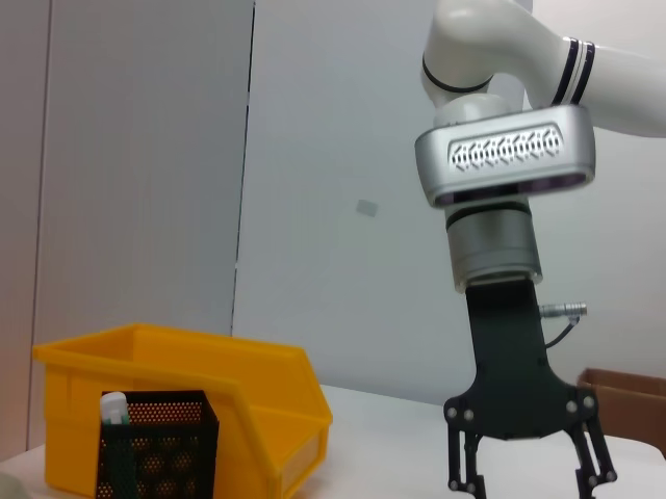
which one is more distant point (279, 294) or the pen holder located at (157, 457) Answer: In this photo, of point (279, 294) and the pen holder located at (157, 457), the more distant one is point (279, 294).
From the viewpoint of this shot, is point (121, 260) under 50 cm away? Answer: No.
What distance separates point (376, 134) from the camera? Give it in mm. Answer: The z-distance from the camera to point (376, 134) is 916 mm.
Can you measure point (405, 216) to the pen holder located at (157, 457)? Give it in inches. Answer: Going straight from point (405, 216) to the pen holder located at (157, 457) covers 23.0 in.
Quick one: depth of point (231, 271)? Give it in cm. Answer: The distance from the camera to point (231, 271) is 97.2 cm.
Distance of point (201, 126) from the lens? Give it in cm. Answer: Point (201, 126) appears at a camera distance of 85.3 cm.
